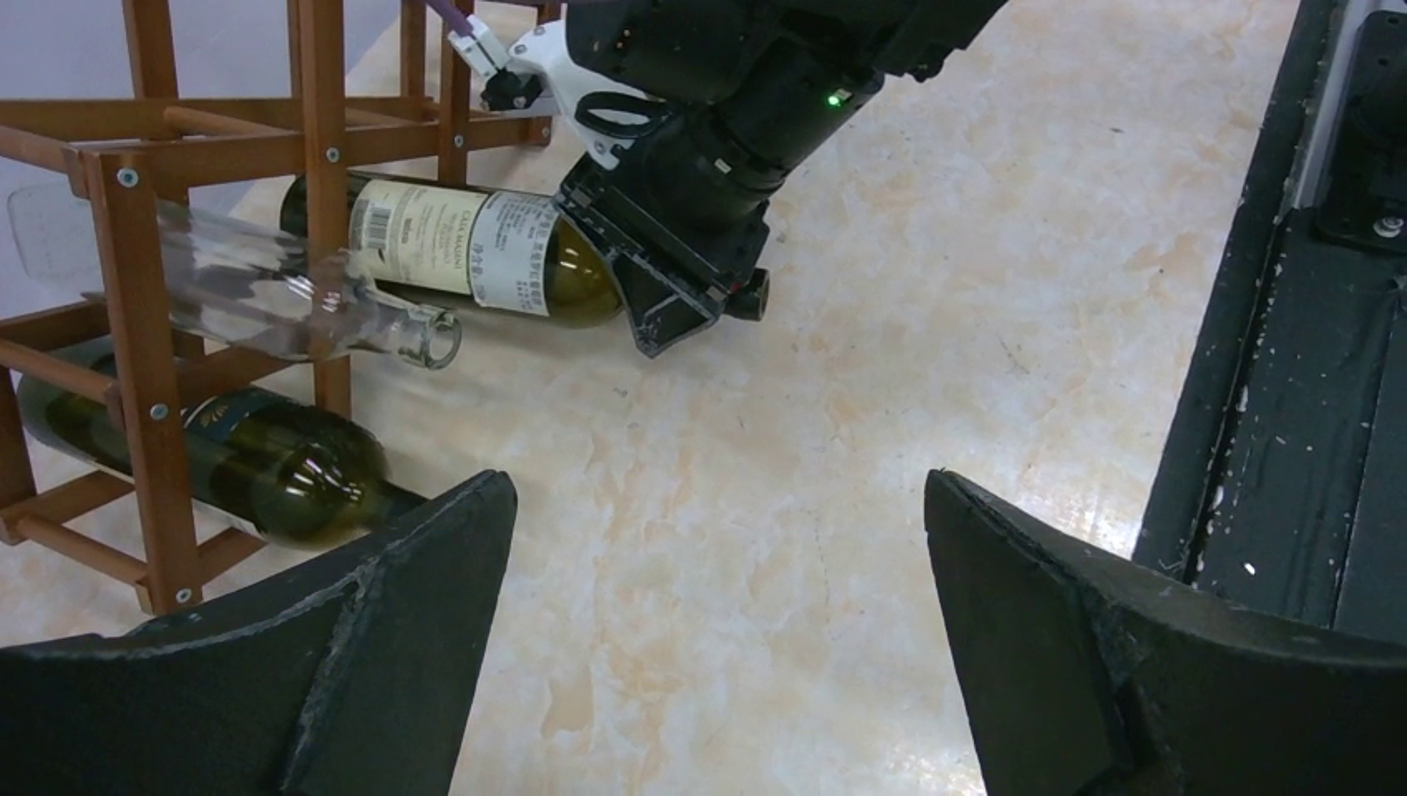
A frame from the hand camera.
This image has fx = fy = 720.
The estimated width of the bottle near 467,247 is 6.4 cm.
Measured along its longest side, the bottle near 467,247 is about 15.4 cm.
The bottle near 467,247 lies at roughly 39.6 cm from the camera.
